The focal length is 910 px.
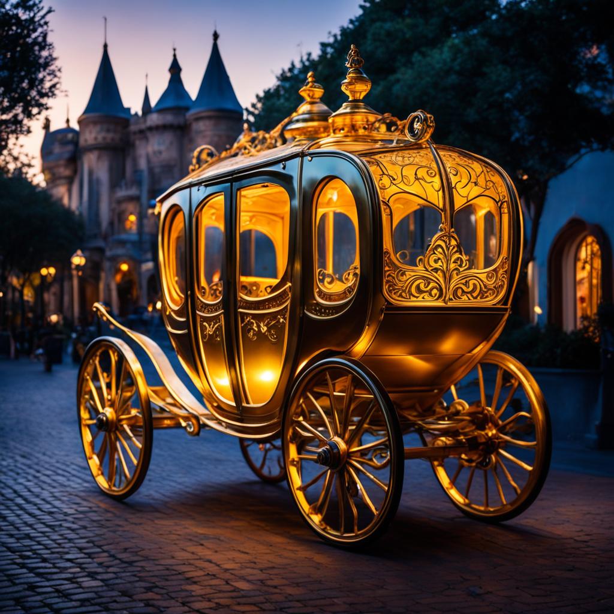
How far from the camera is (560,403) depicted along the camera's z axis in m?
10.7

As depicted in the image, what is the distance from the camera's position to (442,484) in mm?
6625

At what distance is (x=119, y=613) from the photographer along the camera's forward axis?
4.25m

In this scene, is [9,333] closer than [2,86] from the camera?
No

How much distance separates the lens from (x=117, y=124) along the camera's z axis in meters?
73.2

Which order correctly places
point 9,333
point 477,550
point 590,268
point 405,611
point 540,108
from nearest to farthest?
point 405,611 → point 477,550 → point 540,108 → point 590,268 → point 9,333

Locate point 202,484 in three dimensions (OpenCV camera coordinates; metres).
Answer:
(-0.91, 1.54, 7.88)

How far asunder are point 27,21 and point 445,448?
17075 mm

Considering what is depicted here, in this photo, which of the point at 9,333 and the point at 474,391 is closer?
the point at 474,391

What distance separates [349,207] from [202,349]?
1593mm

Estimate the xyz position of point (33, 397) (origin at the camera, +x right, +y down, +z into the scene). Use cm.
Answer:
(-518, 172, 1723)

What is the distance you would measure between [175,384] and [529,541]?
313 cm

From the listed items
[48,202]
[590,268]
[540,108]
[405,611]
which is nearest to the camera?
[405,611]

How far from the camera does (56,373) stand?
82.5 feet

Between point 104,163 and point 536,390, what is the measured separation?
70918 mm

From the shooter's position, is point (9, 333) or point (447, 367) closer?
point (447, 367)

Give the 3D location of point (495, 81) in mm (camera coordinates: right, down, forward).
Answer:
(3052, -3644, 14727)

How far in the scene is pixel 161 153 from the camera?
68.9m

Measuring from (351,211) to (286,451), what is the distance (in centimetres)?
209

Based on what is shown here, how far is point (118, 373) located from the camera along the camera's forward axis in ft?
46.9

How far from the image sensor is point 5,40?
19500mm

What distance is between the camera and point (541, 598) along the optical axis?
445cm

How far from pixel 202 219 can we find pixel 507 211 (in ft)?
8.13
